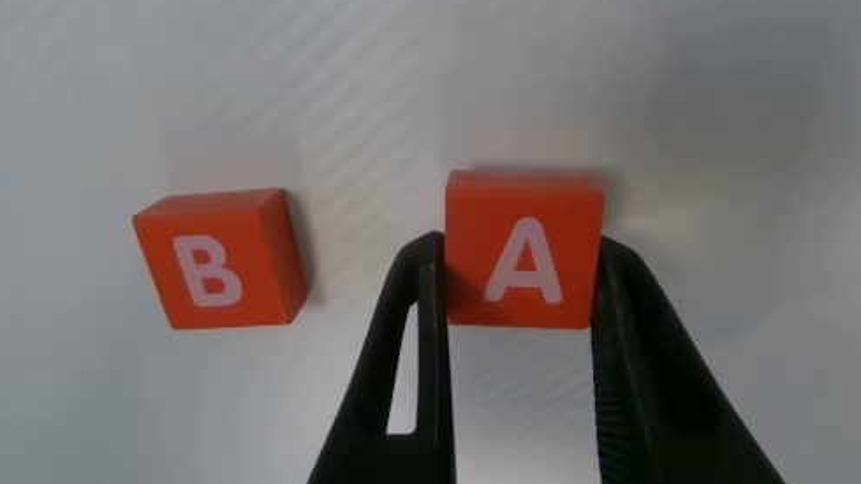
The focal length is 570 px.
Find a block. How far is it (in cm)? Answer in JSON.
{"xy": [215, 236], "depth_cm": 12.4}
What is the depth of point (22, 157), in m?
0.134
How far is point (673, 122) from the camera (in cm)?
12.2
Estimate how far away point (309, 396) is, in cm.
16.1
